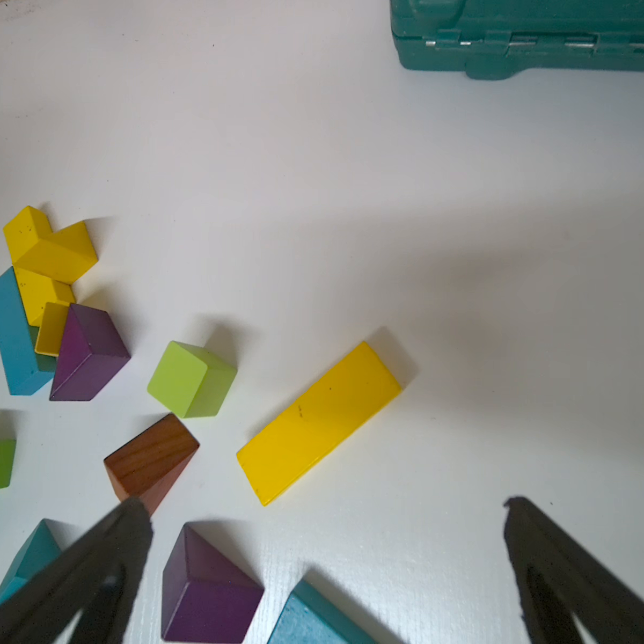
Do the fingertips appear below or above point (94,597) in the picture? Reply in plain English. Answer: In the picture, the fingertips are above point (94,597).
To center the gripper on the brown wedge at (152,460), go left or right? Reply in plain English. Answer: Compared with the jaws, the brown wedge at (152,460) is off to the left.
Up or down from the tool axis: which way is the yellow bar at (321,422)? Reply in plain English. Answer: For pointing at the yellow bar at (321,422), the required vertical shift in the tool frame is down.
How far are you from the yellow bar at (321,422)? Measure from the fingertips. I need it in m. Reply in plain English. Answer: The straight-line distance between the gripper tips and the yellow bar at (321,422) is 0.088 m.
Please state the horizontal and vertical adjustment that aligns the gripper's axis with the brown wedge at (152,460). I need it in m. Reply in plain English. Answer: To line the gripper up with the brown wedge at (152,460) in its own frame, it should move 0.096 m left and 0.070 m down.
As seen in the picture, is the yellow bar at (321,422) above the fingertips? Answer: Yes.
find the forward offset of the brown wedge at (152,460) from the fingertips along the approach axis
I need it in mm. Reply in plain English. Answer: The forward distance from the fingertips along the tool axis to the brown wedge at (152,460) is 84 mm.
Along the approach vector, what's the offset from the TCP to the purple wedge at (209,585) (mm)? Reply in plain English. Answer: Depth-wise, along the approach, the purple wedge at (209,585) lies in front of the fingers by 39 mm.
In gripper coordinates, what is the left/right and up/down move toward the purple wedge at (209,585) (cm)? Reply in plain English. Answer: To line the gripper up with the purple wedge at (209,585) in its own frame, it should move 5.5 cm left and 9.9 cm down.
